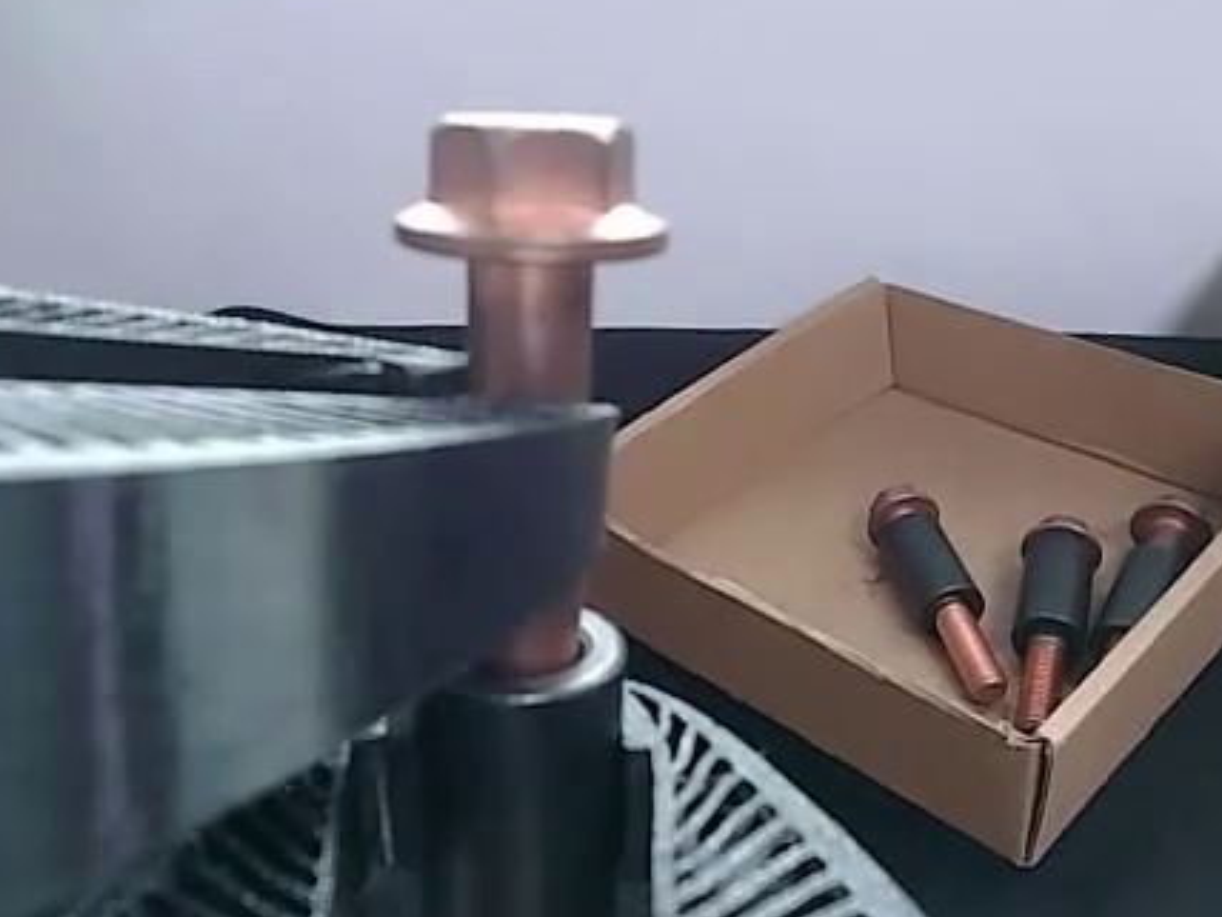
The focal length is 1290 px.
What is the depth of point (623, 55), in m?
0.462
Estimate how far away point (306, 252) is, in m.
0.544
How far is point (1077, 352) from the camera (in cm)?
39.4
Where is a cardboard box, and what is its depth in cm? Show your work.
Pixel: (1140, 427)
Endpoints: (723, 368), (1209, 658)
Size in pixels = √((1209 − 723)² + (658 − 368)²) = 566 px
Real size ≈ 16.2 cm
Distance = focal length × real size ÷ size in pixels = 1290 × 16.2 ÷ 566 = 36.9 cm
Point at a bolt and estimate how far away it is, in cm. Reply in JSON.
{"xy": [943, 598], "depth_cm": 34.3}
